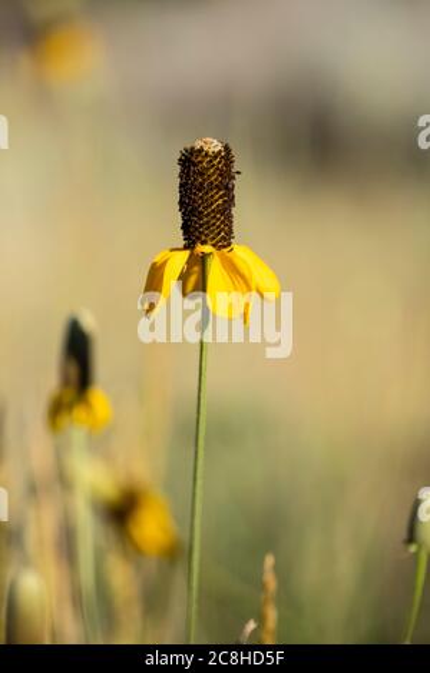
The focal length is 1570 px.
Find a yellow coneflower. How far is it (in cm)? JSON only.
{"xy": [211, 238], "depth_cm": 46.3}
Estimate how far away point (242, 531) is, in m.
0.68
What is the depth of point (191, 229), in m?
0.47
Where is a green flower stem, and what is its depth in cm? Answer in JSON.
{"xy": [198, 473], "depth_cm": 42.9}
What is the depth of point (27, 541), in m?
0.56
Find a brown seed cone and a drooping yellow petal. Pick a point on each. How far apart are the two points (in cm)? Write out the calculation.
Brown seed cone: pixel (207, 194), depth ≈ 47.0 cm
Drooping yellow petal: pixel (228, 285), depth ≈ 44.9 cm
Difference across the image ≈ 2.9 cm
Depth difference = 47.0 - 44.9 = 2.1 cm
Total distance = √(difference across the image² + depth difference²) = √(2.9² + 2.1²) = 3.6 cm
